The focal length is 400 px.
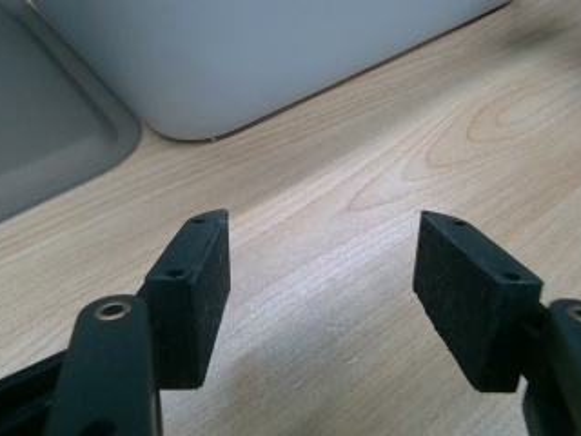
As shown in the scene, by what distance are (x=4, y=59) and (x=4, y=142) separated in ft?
0.255

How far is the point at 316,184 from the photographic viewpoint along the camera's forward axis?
6.52 inches

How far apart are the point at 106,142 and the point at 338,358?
5.42 inches

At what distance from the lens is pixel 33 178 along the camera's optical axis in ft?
0.530

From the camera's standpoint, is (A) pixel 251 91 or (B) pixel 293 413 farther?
(A) pixel 251 91

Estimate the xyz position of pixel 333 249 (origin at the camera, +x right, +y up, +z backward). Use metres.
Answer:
(0.016, -0.012, -0.145)

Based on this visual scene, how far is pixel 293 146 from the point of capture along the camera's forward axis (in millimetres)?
181

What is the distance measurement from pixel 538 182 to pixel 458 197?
38mm

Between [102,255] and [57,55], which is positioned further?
[57,55]

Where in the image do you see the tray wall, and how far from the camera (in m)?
[264, 55], 0.166 m

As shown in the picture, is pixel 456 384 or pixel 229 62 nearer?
pixel 456 384

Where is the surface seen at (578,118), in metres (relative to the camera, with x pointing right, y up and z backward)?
(0.145, 0.050, -0.199)

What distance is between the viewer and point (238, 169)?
6.70 inches

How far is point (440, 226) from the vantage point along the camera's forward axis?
0.294 feet

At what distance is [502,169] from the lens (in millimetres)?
174

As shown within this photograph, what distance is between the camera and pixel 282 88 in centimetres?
18.4

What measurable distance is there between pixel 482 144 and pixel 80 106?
19.4 centimetres

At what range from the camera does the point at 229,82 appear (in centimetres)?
16.3
